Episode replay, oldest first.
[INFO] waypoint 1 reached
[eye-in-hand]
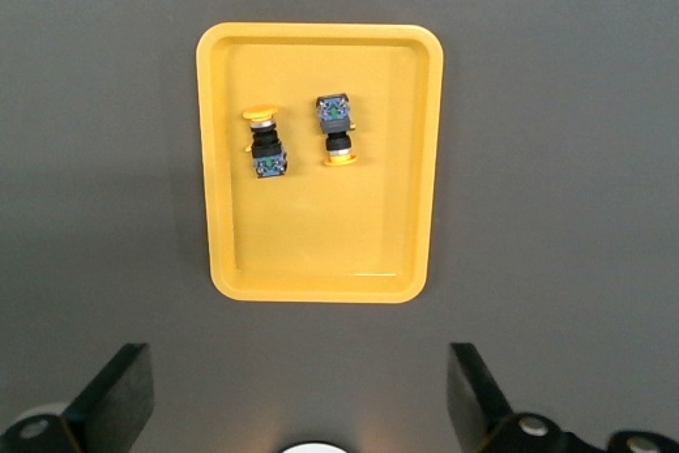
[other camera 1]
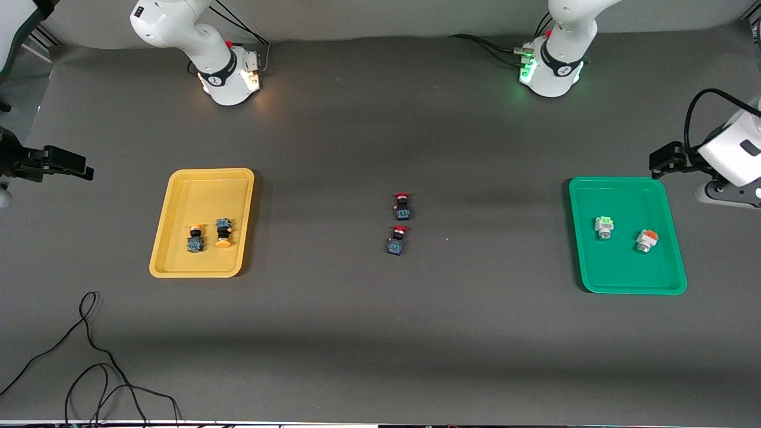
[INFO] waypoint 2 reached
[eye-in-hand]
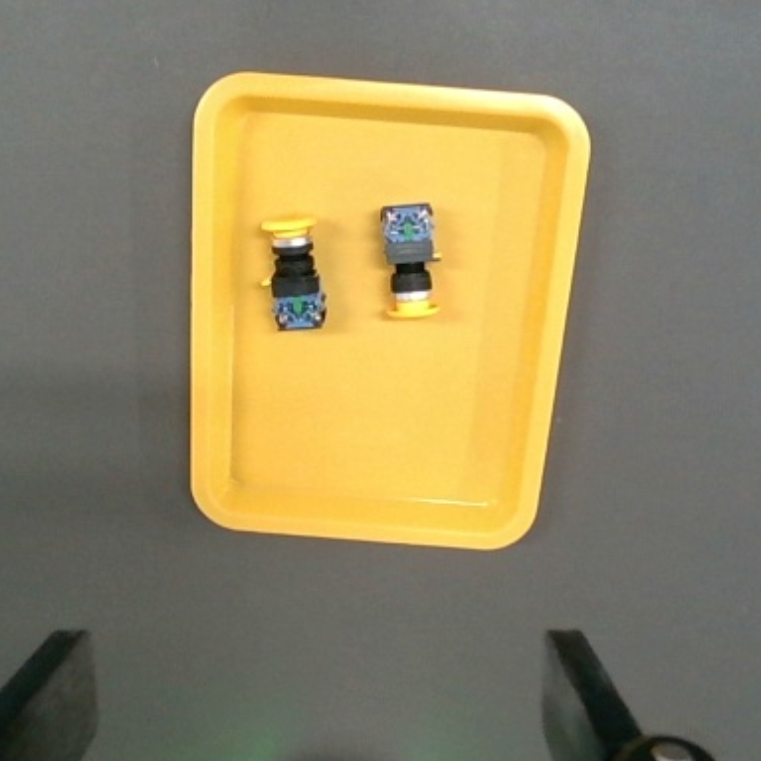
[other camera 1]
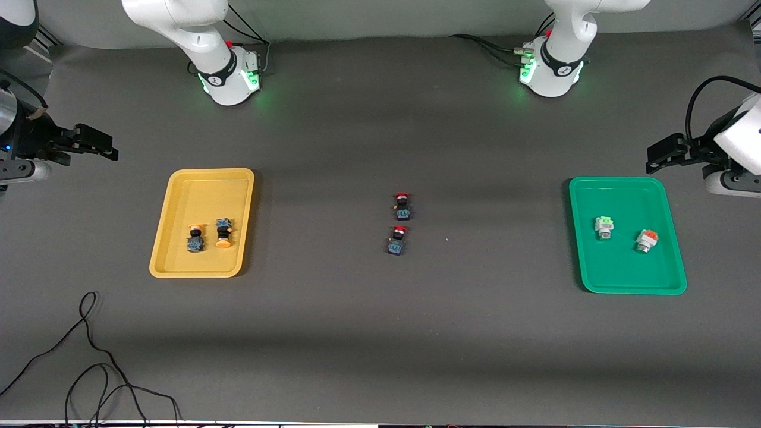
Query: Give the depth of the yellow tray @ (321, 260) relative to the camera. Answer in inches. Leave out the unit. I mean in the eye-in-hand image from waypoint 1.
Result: 25.4
